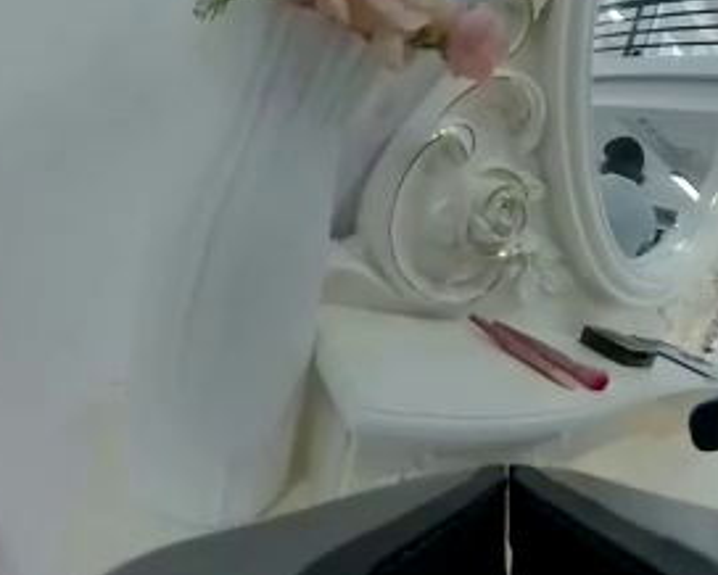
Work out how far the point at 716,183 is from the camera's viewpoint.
Approx. 45.2 cm
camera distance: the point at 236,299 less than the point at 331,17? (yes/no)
No
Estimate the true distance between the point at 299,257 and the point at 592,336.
Approx. 31.2 cm
